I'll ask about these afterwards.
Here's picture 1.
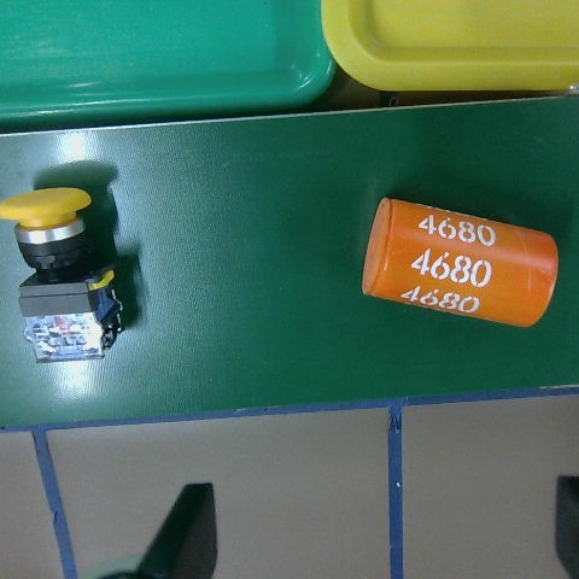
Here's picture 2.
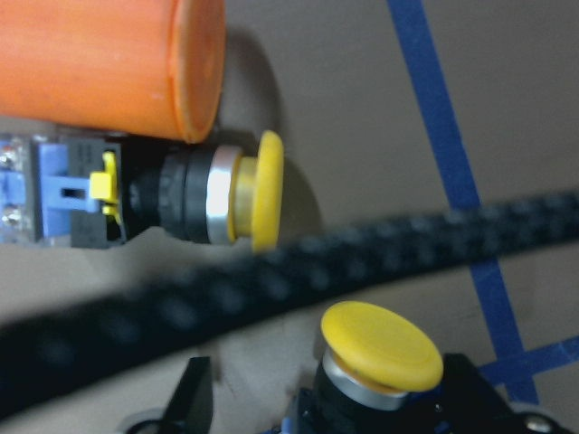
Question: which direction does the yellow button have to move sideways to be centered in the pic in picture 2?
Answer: left

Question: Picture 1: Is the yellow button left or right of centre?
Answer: left

